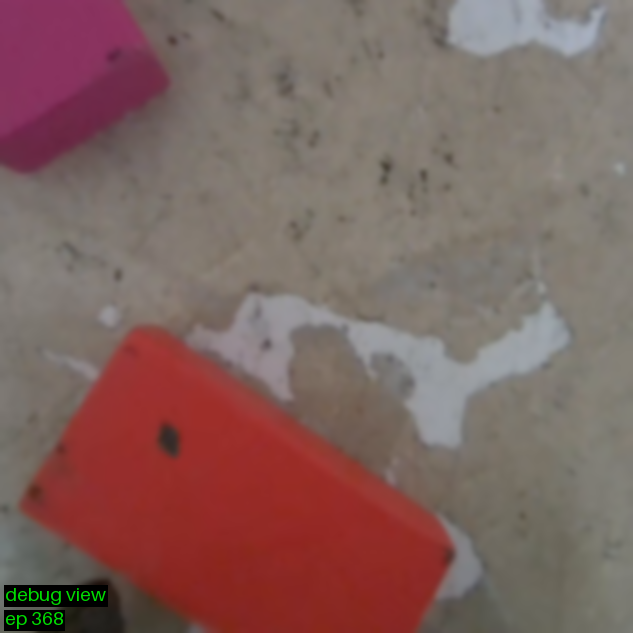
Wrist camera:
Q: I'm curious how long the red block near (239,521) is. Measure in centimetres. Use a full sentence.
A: Measured end to end, the red block near (239,521) is approximately 5.9 cm.
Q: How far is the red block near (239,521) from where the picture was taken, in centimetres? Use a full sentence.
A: Relative to the camera, the red block near (239,521) sits at a depth of 8.9 cm.
